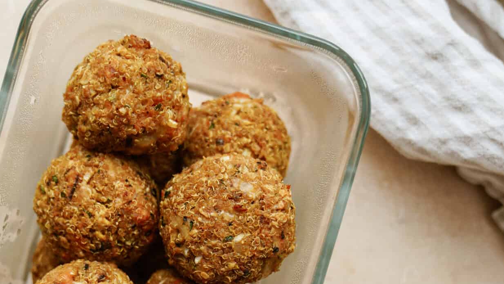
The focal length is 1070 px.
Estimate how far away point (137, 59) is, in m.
0.367
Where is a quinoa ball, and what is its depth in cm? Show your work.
Location: (227, 221)
Opposite edges: (160, 228), (294, 213)
Size in the image = √((294 − 160)² + (228 − 213)²) = 135 px
Physical size ≈ 4.5 cm
Depth = focal length × physical size ÷ size in the image = 1070 × 4.5 ÷ 135 = 35.7 cm
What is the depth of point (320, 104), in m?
0.419
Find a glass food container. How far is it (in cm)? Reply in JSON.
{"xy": [10, 243], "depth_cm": 42.0}
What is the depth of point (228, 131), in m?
0.387
